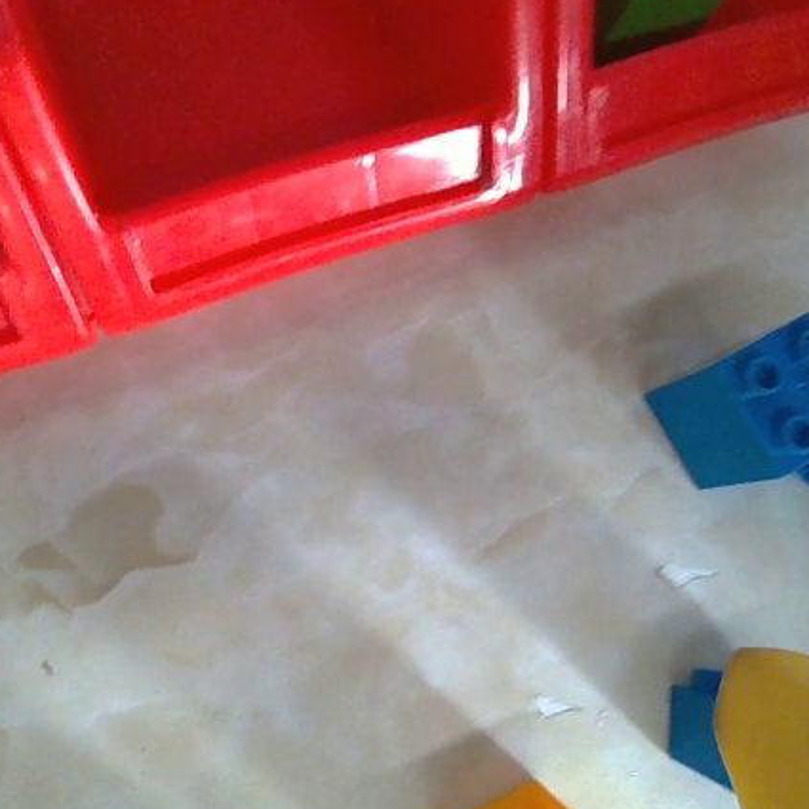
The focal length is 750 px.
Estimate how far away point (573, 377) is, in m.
0.22
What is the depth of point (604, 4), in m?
0.21
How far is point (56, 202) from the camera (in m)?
0.16
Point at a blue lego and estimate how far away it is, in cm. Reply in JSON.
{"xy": [781, 402], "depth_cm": 18.1}
